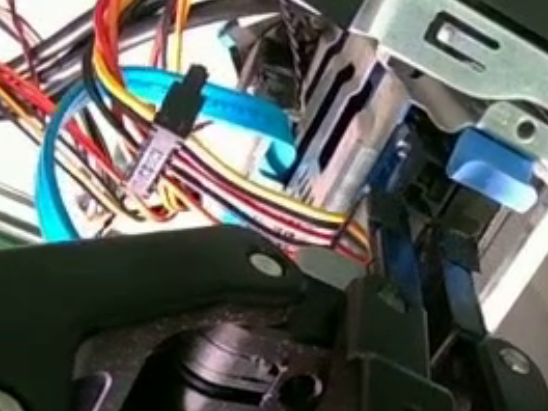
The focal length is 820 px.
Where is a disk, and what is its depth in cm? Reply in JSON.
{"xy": [486, 165], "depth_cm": 14.9}
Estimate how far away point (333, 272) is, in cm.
13.2
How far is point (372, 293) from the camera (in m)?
0.123
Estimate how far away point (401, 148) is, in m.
0.162
